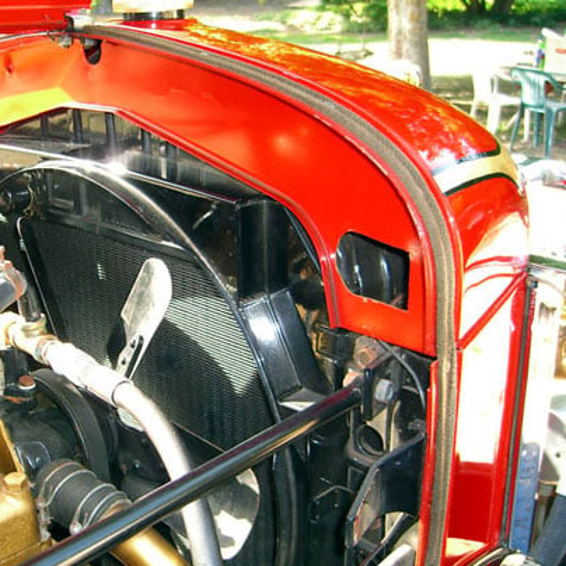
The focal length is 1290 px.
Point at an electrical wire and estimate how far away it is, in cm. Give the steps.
Pixel: (409, 371)
Edge pixels: (378, 341), (425, 409)
Apparent size = sqrt((425 - 378)^2 + (409 - 341)^2) = 83 px
Physical size ≈ 6.9 cm
Depth = focal length * physical size / apparent size = 1290 * 6.9 / 83 = 107.2 cm
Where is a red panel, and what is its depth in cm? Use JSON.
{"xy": [201, 130], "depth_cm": 119.0}
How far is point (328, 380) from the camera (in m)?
1.137
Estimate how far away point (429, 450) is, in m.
1.062
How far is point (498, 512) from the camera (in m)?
1.168
